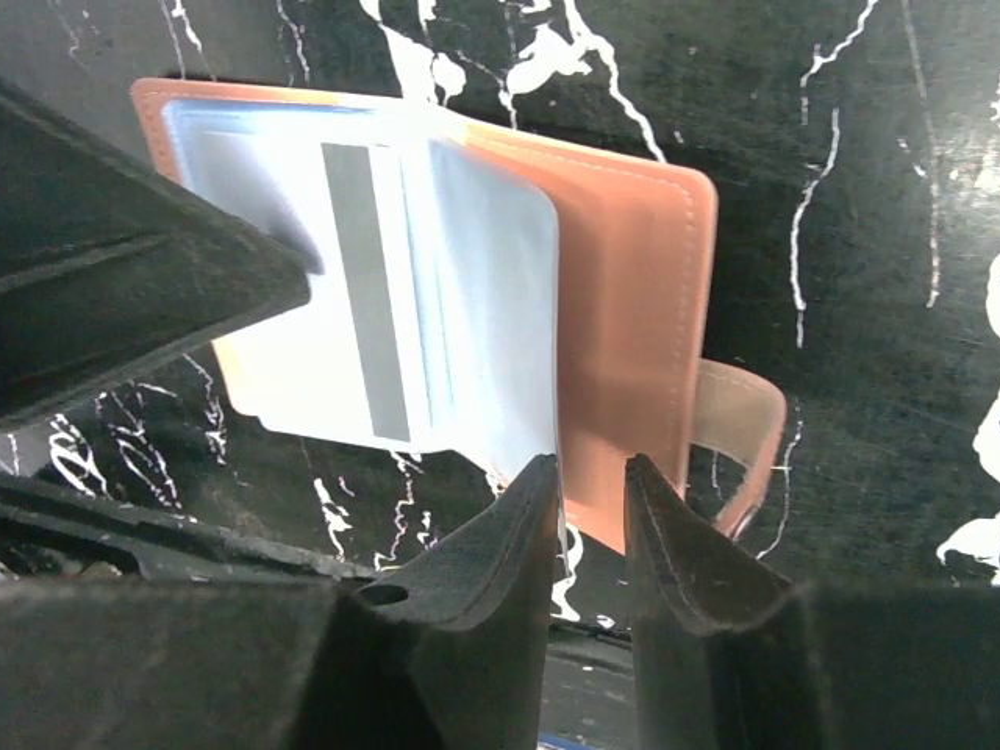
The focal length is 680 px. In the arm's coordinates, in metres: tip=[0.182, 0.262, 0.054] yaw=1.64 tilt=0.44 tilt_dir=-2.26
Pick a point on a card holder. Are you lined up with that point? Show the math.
Card holder: at (652, 399)
Where the gripper would land: (624, 398)
Error right in the picture ≈ 0.007 m
Error up in the picture ≈ 0.002 m
Picture right, in the arm's axes = (cos(yaw), sin(yaw)) = (cos(1.64), sin(1.64)) = (-0.069, 0.998)
Picture up, in the arm's axes = (-sin(yaw), cos(yaw)) = (-0.998, -0.069)
Move = error right · picture right + error up · picture up = 0.007 · (-0.069, 0.998) + 0.002 · (-0.998, -0.069) = (-0.002, 0.007) m
New position = tip + move = (0.182, 0.262) + (-0.002, 0.007) = (0.180, 0.269) m
Distance to move = √((-0.002)² + 0.007²) = 0.007 m
Lined up (within 0.02 m)? 0.007 < 0.02, so yes
